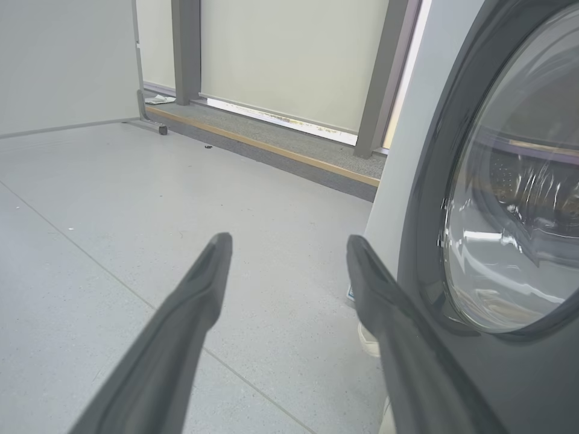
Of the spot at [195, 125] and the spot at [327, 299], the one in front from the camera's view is the spot at [327, 299].
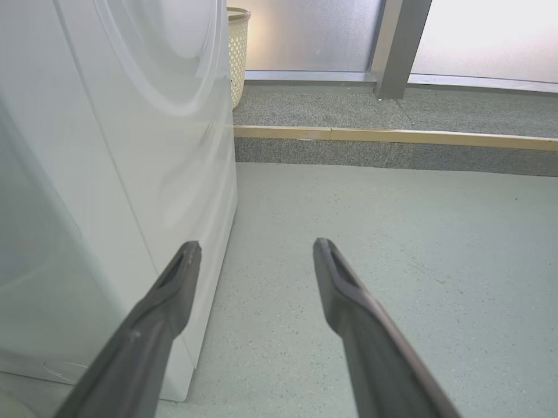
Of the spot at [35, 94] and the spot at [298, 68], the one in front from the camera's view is the spot at [35, 94].
